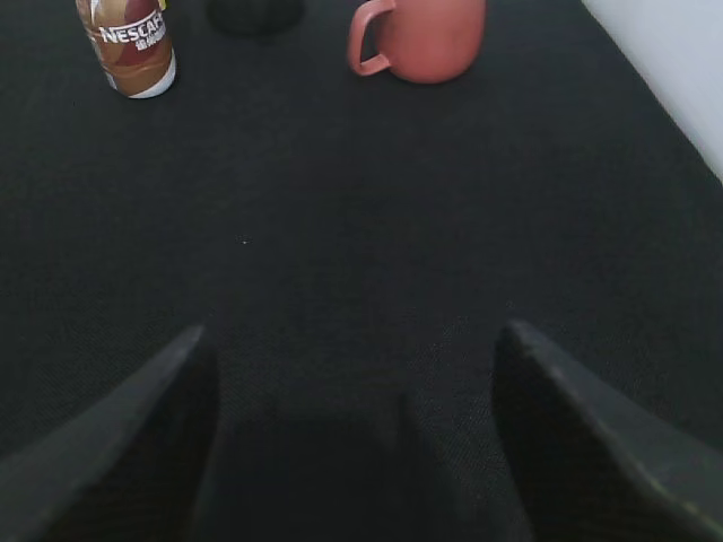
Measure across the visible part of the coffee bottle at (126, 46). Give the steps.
Real size ~ 4.9 cm
Endpoints: (95, 52), (170, 38)
Apparent size = sqrt((170 - 95)**2 + (52 - 38)**2) = 76 px
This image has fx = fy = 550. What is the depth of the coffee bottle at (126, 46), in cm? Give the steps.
Distance from the camera = focal length * real size / apparent size = 550 * 4.9 / 76 = 35.5 cm
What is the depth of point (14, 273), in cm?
30.4
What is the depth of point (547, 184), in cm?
33.5
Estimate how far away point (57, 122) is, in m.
0.376
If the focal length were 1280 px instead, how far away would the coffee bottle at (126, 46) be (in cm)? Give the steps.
Distance from the camera = focal length * real size / apparent size = 1280 * 4.9 / 76 = 82.5 cm
